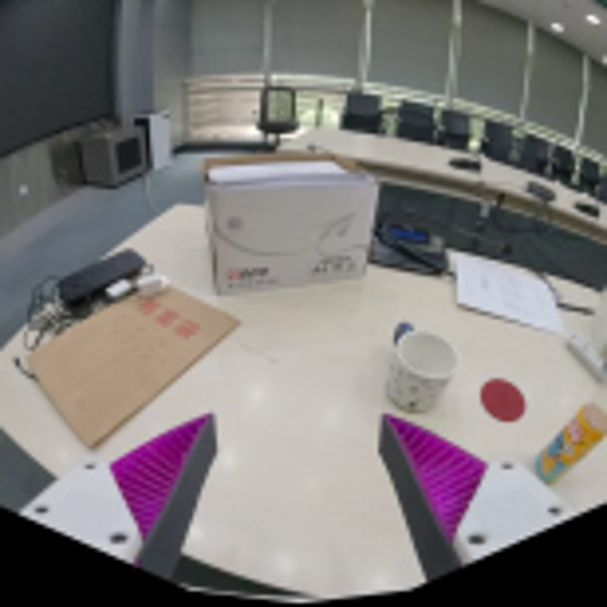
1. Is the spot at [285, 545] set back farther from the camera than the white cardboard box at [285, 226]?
No.
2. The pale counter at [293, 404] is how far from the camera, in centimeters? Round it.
49 cm.
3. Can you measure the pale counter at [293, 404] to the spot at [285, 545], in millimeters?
213 mm.
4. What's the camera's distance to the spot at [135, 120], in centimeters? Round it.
344 cm.
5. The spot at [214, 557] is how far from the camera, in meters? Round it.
0.30 m.
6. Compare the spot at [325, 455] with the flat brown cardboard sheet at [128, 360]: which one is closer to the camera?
The spot at [325, 455].
